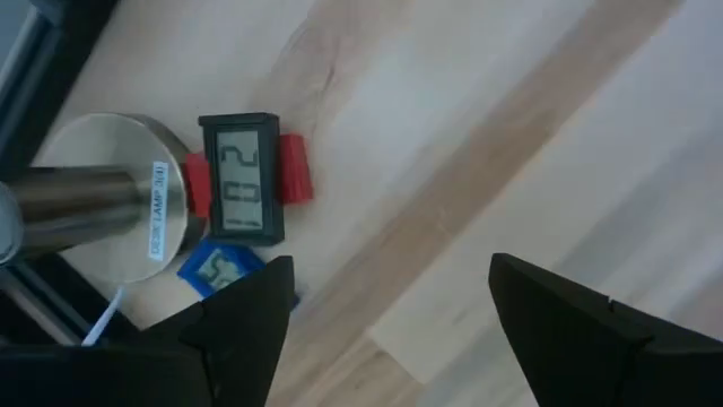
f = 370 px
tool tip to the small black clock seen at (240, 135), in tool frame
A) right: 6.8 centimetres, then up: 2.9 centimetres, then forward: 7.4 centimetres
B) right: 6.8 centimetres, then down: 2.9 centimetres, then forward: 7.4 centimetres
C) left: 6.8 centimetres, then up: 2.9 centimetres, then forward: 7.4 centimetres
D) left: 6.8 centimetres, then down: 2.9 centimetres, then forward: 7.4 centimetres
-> C
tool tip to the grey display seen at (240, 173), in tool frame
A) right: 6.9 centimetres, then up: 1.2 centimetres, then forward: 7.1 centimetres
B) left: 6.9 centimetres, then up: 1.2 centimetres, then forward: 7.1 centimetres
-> B
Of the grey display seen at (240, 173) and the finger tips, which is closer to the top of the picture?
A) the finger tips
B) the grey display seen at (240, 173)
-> B
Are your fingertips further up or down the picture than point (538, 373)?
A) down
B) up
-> B
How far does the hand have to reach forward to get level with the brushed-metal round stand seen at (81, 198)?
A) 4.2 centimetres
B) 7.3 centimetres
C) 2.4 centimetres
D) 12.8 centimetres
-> B
